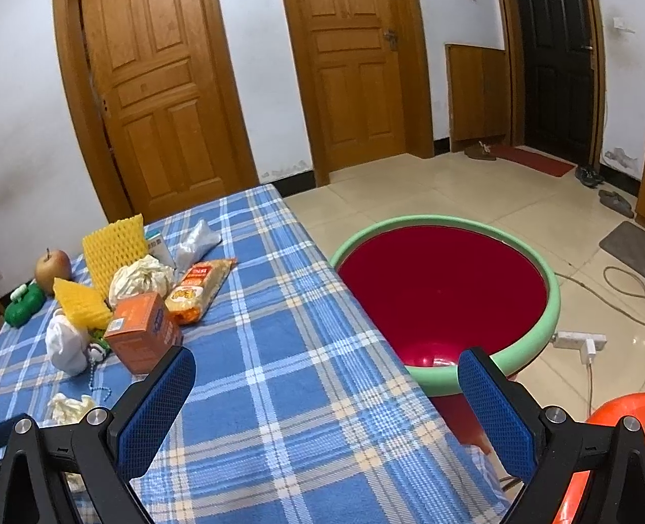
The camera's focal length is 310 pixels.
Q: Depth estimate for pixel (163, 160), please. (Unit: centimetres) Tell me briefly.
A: Its depth is about 178 centimeters.
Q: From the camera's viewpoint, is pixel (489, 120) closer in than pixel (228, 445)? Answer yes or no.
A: no
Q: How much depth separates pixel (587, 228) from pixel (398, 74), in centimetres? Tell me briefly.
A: 86 centimeters.
